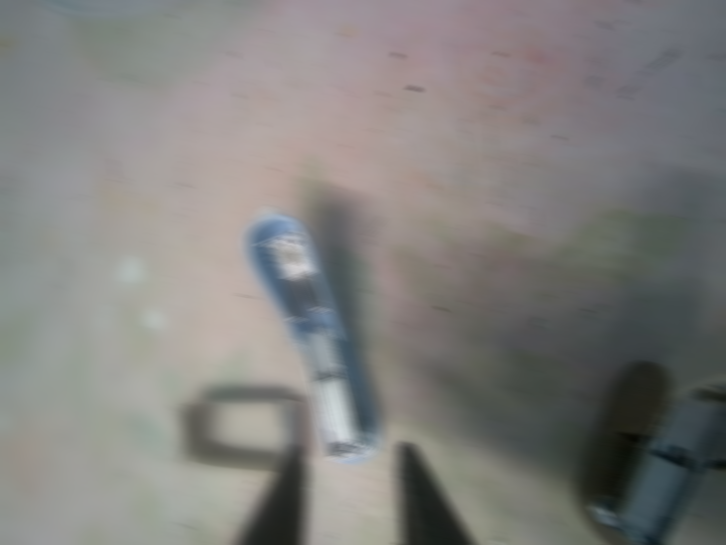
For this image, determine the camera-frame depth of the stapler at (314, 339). Maybe 144 mm.
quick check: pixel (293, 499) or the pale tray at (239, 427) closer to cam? Closer: pixel (293, 499)
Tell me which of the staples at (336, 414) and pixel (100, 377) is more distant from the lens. Probably pixel (100, 377).
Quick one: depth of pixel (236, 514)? About 158 mm.
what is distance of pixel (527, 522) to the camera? Roughly 131 mm.
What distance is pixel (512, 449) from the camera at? It's roughly 135 mm from the lens.
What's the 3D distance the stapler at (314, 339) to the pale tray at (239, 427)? ~70 mm
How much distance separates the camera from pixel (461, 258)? About 149 mm from the camera.
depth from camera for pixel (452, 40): The depth is 163 mm.
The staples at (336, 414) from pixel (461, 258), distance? approx 90 mm
